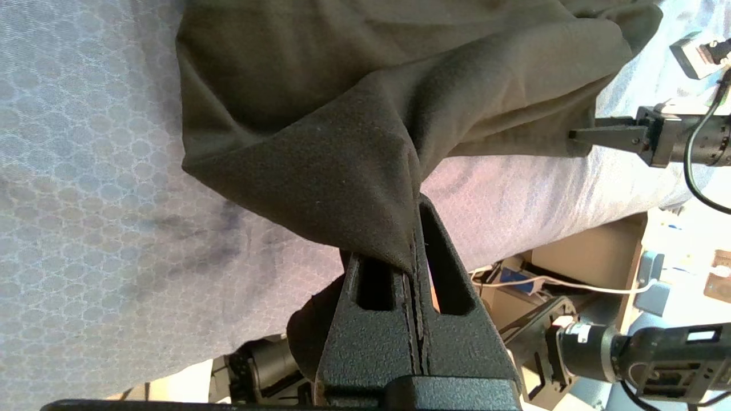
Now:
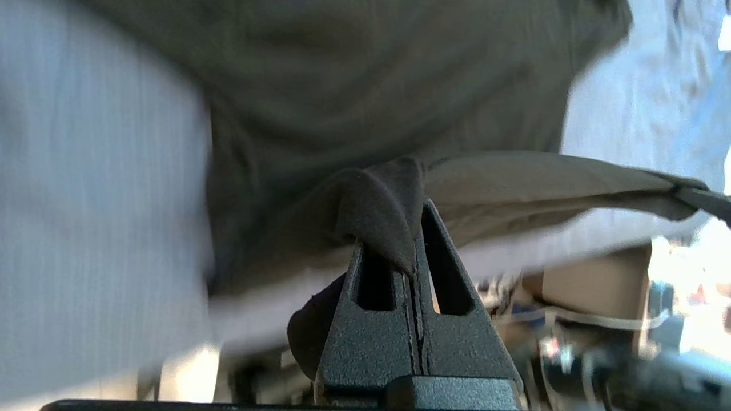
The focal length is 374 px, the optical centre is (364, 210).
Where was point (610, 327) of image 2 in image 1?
[598, 291]
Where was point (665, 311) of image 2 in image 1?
[653, 280]
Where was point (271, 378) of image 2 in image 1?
[270, 353]
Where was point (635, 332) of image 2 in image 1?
[623, 298]
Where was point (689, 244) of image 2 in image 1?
[681, 214]
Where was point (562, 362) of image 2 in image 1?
[578, 339]
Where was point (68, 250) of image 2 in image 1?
[32, 241]
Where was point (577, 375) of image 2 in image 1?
[595, 352]
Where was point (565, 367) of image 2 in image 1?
[582, 344]
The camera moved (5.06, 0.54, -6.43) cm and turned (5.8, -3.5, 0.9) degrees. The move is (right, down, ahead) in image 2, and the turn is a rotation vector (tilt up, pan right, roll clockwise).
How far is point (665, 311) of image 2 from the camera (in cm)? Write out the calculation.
In image 1: (653, 280)
Lens distortion: small
Without the rotation = (653, 280) rotated by (-5.8, 3.5, -0.9) degrees = (701, 320)
Parallax in x = 701 − 665 = 36 px
Pixels from centre = 701 − 364 = 337 px
Depth = (focal length × move right − pixels from centre × move ahead) ÷ parallax = (374 × 5.06 − 337 × (-6.43)) ÷ 36 = (1892.44 − (-2166.91)) ÷ 36 = 4059.35 ÷ 36 = 112.8 cm
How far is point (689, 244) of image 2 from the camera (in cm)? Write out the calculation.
In image 1: (681, 214)
Lens distortion: small
Without the rotation = (681, 214) rotated by (-5.8, 3.5, -0.9) degrees = (725, 248)
Parallax in x = 725 − 689 = 36 px
Pixels from centre = 725 − 364 = 361 px
Depth = (focal length × move right − pixels from centre × move ahead) ÷ parallax = (374 × 5.06 − 361 × (-6.43)) ÷ 36 = (1892.44 − (-2321.23)) ÷ 36 = 4213.67 ÷ 36 = 117.0 cm
